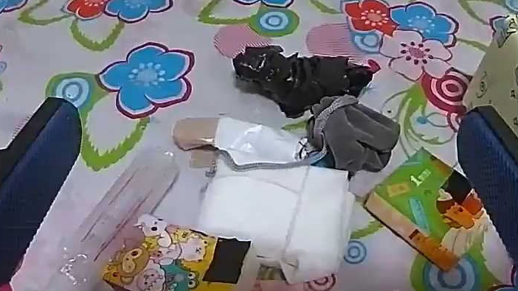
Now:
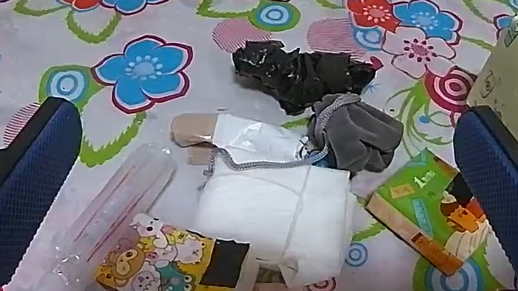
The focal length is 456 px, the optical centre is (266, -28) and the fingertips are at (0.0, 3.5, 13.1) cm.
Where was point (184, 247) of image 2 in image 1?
[187, 246]
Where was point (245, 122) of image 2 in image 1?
[246, 125]
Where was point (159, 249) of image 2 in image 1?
[163, 248]
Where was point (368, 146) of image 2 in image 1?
[365, 147]
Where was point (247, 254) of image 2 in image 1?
[248, 252]
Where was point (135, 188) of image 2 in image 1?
[139, 190]
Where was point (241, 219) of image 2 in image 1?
[243, 219]
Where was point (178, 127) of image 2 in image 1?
[180, 131]
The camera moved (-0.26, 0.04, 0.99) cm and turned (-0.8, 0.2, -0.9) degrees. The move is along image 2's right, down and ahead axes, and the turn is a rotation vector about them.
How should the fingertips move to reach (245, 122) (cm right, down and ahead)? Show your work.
In image 1: (246, 125)
Lens distortion: small
Without the rotation = (246, 125) rotated by (0.8, -0.2, 0.9) degrees = (242, 118)
Disparity in y = 118 − 122 = -4 px, too small to triangulate
Depth by eye ≈ 29.5 cm
Right of the camera ≈ -1.4 cm
Down from the camera ≈ 10.1 cm
From the fingertips = (right, down, depth) − fingertips = (-1.4, 10.1, 29.5) − (0.0, 3.5, 13.1) = (-1.4, 6.6, 16.4) cm
If I closed now, would that point be between the fingertips? no
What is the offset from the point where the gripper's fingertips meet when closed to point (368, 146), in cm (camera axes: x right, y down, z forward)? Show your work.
In image 1: (365, 147)
Lens distortion: too large to triangulate
Depth by eye ≈ 26.3 cm
Right of the camera ≈ 6.3 cm
Down from the camera ≈ 10.8 cm
From the fingertips = (right, down, depth) − fingertips = (6.3, 10.8, 26.3) − (0.0, 3.5, 13.1) = (6.3, 7.3, 13.2) cm
If I closed now, would that point be between the fingertips? no
